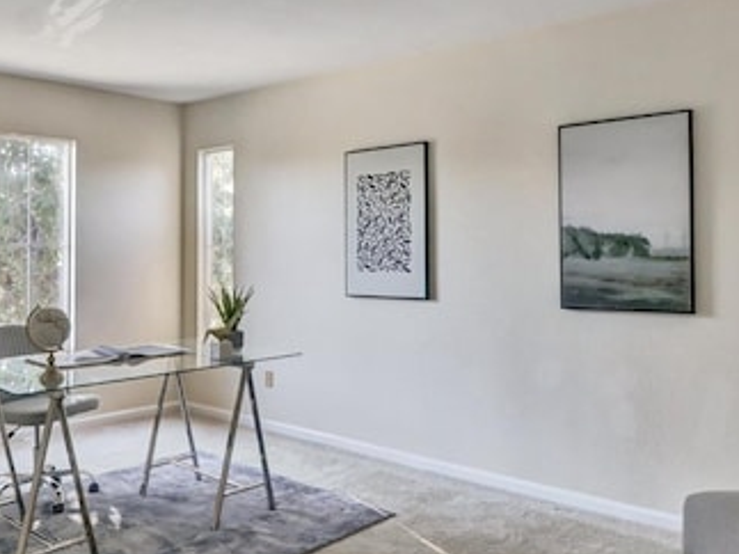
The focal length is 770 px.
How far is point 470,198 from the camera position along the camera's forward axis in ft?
14.2

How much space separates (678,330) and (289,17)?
2353 millimetres

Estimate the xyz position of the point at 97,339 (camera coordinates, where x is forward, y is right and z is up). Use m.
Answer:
(5.46, -1.95, -0.44)

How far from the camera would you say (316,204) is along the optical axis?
5.12 metres

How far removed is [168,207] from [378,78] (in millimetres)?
2127

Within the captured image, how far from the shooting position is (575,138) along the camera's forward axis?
3867 millimetres

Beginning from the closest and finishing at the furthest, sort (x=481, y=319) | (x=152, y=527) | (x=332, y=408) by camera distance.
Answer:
(x=152, y=527), (x=481, y=319), (x=332, y=408)

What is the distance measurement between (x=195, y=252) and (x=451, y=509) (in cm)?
301

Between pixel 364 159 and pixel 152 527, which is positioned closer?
pixel 152 527

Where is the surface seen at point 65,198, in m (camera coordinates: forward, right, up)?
(5.30, -2.15, 0.56)

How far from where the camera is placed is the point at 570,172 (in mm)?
3887

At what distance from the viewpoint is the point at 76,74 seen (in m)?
4.91

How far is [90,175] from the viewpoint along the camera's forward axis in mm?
5390

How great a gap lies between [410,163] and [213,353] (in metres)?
1.63

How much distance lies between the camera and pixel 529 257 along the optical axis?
13.5 feet

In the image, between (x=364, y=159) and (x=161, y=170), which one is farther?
(x=161, y=170)

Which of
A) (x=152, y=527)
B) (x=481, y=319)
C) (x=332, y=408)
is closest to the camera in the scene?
(x=152, y=527)

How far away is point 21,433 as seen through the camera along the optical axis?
196 inches

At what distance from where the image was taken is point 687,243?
356 centimetres

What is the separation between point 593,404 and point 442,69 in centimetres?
199

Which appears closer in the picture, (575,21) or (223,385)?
(575,21)

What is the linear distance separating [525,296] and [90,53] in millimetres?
2836

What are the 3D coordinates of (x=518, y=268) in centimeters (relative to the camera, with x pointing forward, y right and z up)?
(415, 78, 5)
